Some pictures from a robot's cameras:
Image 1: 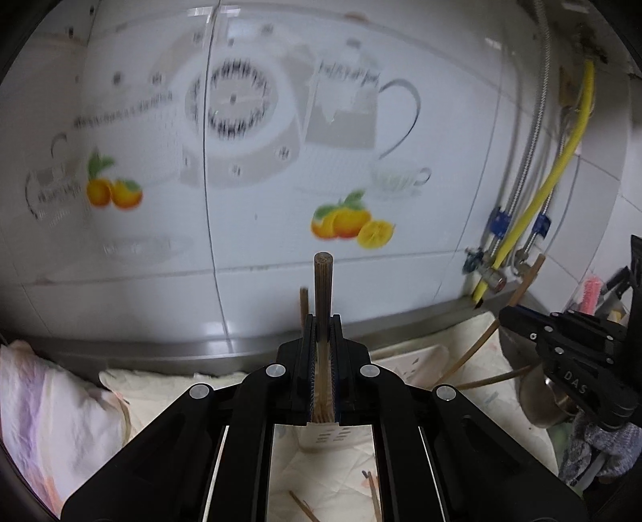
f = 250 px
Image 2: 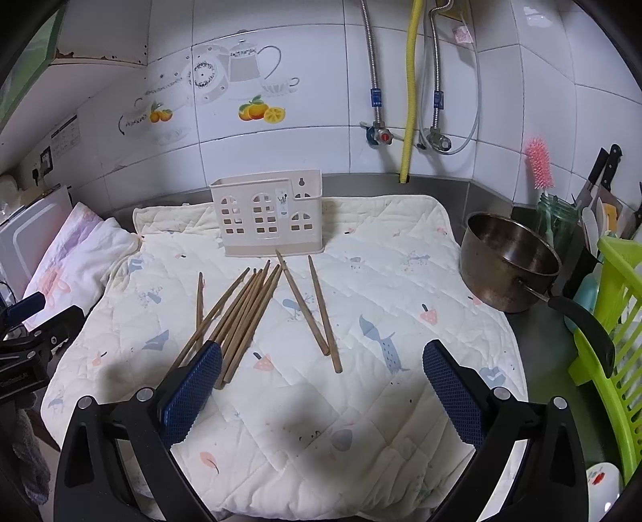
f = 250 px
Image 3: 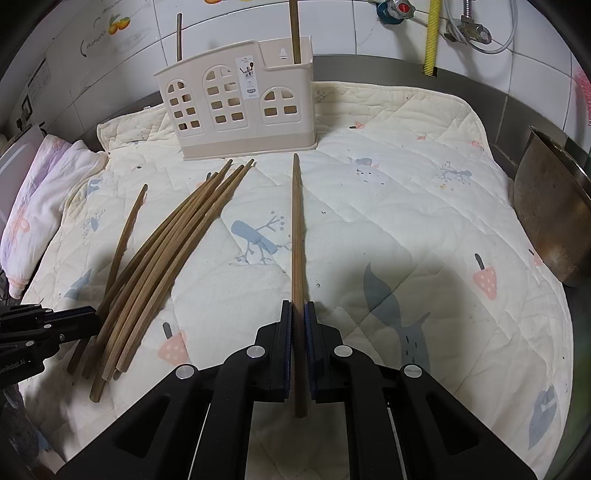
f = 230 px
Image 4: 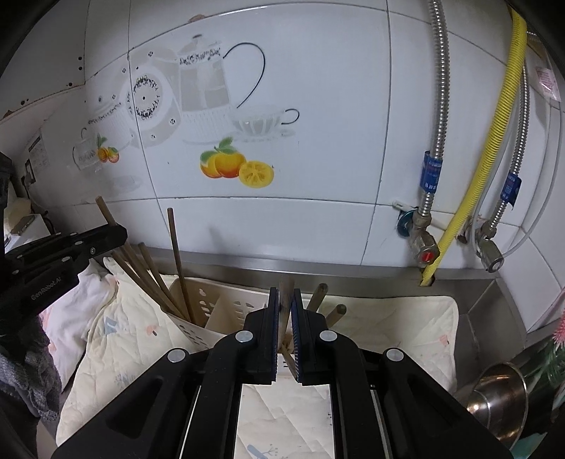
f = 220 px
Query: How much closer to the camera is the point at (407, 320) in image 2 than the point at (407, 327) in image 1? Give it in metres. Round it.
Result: 0.07
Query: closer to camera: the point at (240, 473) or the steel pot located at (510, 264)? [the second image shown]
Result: point at (240, 473)
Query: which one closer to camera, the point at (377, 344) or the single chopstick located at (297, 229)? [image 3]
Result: point at (377, 344)
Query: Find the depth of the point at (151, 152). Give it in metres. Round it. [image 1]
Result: 0.15
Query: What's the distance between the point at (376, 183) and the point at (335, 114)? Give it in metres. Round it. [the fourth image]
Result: 0.10
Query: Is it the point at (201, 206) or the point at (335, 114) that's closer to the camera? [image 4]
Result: point at (335, 114)
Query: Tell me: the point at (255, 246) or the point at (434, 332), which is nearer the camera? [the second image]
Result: point at (434, 332)
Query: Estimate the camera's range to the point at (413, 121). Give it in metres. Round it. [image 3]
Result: 0.28
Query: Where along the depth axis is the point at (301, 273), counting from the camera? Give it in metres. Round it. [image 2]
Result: 0.41
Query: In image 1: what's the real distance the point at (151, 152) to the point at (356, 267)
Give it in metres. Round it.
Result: 0.25
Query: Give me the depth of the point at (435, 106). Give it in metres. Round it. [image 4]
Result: 0.17
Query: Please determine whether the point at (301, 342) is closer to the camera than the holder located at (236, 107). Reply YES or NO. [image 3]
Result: YES
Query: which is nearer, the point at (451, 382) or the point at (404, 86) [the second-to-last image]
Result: point at (451, 382)
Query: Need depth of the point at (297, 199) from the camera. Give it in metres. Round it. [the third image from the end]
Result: 0.39
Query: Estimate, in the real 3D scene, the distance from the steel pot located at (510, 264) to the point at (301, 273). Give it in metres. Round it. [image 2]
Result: 0.32
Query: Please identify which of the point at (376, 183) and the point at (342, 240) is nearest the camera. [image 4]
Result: point at (376, 183)
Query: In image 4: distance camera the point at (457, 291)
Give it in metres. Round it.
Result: 0.30
